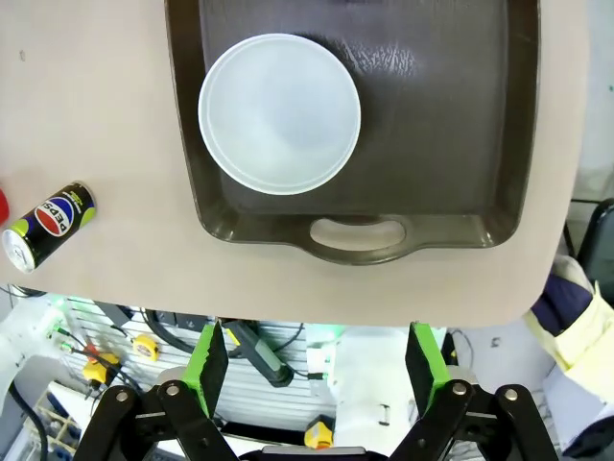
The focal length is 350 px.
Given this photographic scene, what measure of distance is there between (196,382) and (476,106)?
27.4cm

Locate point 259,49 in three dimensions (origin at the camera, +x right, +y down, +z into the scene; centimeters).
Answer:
(-3.2, -12.6, 20.8)

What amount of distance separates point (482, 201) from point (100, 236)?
1.396 ft

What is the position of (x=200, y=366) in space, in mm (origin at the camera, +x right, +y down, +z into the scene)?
(-37, 44, 110)

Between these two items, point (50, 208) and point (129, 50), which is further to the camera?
point (50, 208)

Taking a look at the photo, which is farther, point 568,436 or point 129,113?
point 568,436

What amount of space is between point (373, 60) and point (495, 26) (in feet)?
0.35

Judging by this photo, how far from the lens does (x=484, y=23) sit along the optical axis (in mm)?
210

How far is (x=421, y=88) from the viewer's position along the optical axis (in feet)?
0.81

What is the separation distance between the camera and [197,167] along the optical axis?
288 mm

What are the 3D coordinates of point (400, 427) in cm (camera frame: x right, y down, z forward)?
(13.2, 27.0, 43.1)

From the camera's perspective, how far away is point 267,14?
233mm

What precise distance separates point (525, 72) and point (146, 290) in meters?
0.47

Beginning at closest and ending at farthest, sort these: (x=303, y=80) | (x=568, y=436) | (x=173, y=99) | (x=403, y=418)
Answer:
(x=303, y=80) → (x=173, y=99) → (x=403, y=418) → (x=568, y=436)

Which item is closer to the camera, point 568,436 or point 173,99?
point 173,99

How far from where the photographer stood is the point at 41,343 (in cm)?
63.0

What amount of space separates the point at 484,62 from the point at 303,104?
0.494ft

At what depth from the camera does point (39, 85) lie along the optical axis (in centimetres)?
28.4

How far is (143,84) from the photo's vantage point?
0.28m

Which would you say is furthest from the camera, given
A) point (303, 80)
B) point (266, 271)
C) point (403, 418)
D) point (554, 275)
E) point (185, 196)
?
point (554, 275)

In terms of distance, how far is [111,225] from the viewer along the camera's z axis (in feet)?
1.19

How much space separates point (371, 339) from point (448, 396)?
0.48m

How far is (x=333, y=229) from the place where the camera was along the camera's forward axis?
1.037 ft
